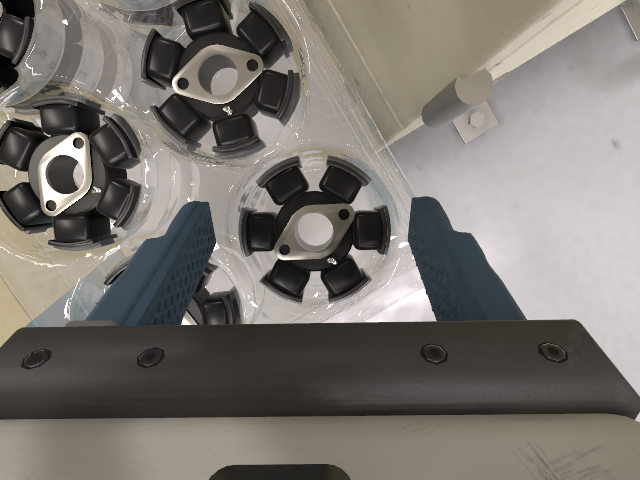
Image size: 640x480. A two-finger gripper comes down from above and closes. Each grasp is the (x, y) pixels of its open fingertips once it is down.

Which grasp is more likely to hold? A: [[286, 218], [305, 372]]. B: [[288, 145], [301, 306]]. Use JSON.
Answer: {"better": "B", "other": "finger_hits_object"}

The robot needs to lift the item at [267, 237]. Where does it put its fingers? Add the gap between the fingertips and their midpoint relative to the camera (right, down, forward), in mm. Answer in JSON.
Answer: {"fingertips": [[233, 200], [397, 254]], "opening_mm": 90, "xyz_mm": [-2, -7, 207]}

